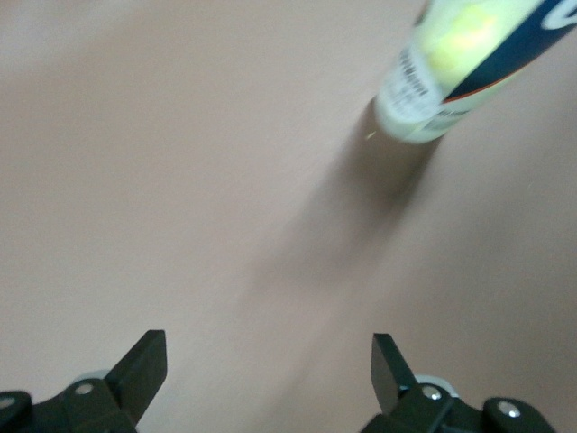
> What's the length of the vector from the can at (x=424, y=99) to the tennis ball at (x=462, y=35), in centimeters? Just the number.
6.1
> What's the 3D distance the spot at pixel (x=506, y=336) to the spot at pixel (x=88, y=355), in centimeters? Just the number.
34.9
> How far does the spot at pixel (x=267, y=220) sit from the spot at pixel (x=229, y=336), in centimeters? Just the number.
10.1
